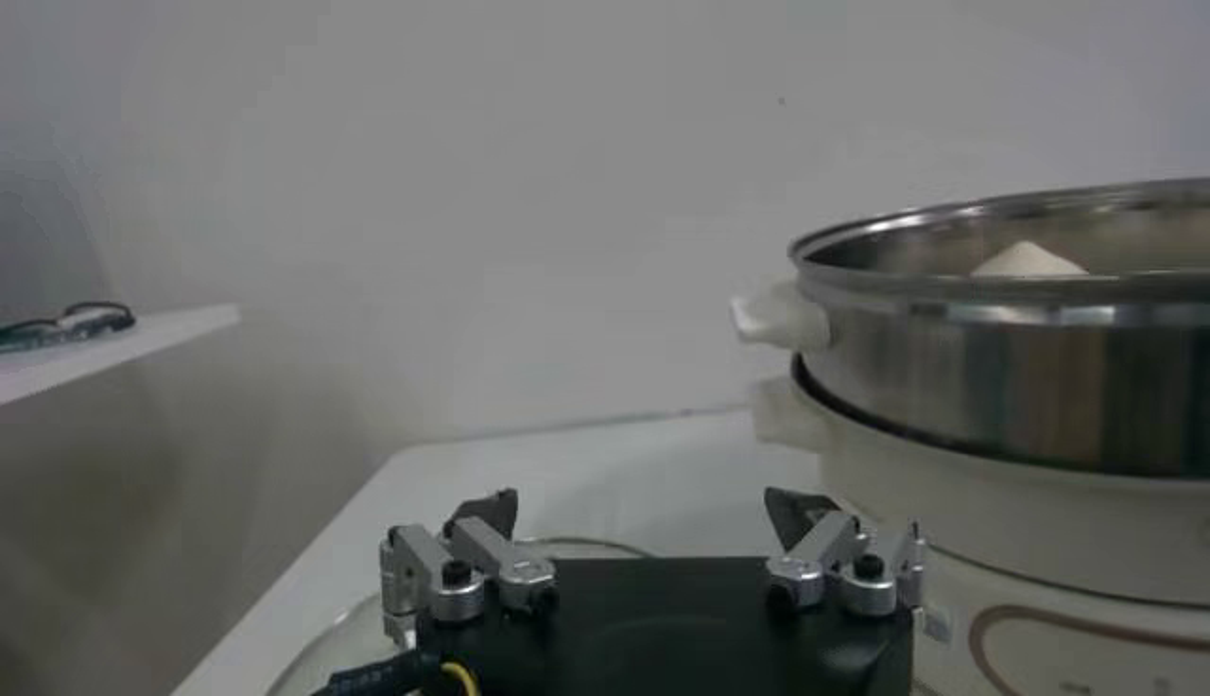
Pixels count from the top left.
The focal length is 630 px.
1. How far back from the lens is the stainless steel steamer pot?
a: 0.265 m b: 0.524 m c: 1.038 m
a
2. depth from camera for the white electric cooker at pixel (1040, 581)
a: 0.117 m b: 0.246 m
b
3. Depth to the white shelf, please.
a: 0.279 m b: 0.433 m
b
